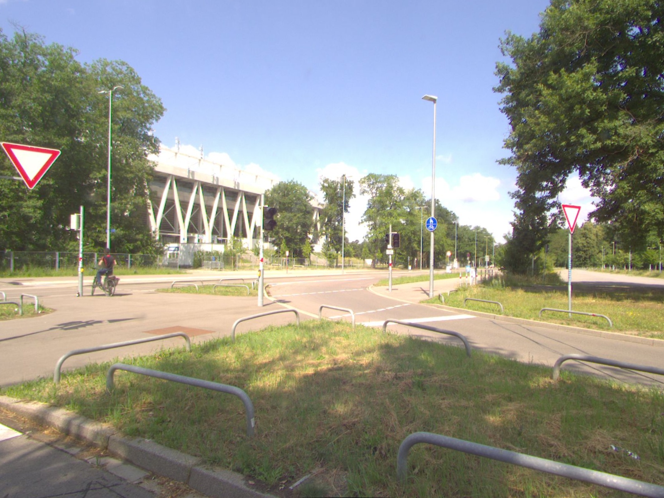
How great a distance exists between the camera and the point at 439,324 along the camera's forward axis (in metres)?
10.2

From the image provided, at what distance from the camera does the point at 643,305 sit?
14679 millimetres

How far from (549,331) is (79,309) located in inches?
486

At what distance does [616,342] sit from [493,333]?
7.87 ft

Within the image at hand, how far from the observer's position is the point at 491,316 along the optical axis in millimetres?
11734

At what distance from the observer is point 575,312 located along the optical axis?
11.8 meters

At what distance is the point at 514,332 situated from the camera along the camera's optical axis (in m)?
9.21

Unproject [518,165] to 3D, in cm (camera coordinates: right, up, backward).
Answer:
(803, 342, -1732)

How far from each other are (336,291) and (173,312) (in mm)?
11318

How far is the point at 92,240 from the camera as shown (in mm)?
43472

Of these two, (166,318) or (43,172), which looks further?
(166,318)

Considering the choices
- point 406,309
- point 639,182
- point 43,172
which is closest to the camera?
point 43,172

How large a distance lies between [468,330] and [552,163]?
12320 millimetres

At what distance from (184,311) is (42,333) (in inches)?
143

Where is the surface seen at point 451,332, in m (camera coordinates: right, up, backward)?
(2.62, -1.77, -8.83)

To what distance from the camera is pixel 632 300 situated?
1619cm

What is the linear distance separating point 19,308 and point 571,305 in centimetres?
1726

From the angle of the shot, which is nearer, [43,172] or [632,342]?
[43,172]

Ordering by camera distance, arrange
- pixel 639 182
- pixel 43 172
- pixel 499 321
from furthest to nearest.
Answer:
pixel 639 182 → pixel 499 321 → pixel 43 172

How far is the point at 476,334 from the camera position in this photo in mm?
8703

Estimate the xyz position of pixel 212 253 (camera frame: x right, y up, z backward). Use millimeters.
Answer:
(-18821, -757, -64948)

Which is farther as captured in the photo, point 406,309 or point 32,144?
point 406,309

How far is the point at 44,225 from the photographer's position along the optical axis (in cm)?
3970
